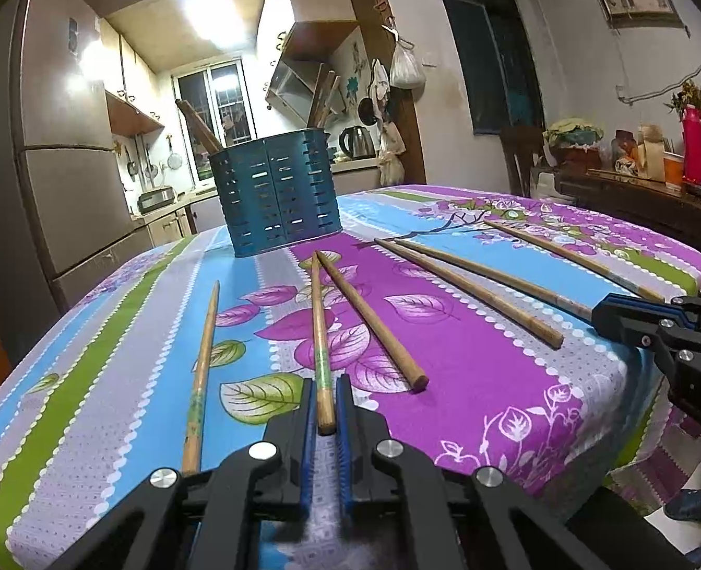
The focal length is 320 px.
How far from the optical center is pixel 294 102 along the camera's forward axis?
2.429 meters

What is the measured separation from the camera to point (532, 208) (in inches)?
15.97

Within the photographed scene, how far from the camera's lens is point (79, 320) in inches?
11.94

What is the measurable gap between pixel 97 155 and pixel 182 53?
249.4 cm

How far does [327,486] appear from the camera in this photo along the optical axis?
0.089 metres

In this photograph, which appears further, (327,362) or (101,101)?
(101,101)

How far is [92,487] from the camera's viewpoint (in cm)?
8.4

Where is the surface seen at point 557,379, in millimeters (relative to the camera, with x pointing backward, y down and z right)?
(-112, 37, 89)

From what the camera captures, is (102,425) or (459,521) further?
(102,425)

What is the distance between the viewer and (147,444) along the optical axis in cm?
11.2

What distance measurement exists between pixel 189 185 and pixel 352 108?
1996 mm

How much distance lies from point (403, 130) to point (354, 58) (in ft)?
2.445

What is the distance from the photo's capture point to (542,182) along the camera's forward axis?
1523 millimetres

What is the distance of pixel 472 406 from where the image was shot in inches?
4.36

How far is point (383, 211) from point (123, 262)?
90.7 cm

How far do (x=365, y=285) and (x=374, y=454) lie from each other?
0.169m

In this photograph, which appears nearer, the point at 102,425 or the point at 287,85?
the point at 102,425

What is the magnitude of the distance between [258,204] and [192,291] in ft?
0.445

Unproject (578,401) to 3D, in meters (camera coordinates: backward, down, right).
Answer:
(-0.097, 0.043, 0.092)

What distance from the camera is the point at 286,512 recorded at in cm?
6.1

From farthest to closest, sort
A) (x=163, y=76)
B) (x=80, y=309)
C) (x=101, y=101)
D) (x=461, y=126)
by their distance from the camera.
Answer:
(x=163, y=76) → (x=461, y=126) → (x=101, y=101) → (x=80, y=309)

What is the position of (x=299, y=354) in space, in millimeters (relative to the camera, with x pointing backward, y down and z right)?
(-167, 37, -27)

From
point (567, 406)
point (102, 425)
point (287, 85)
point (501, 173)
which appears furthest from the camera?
point (287, 85)
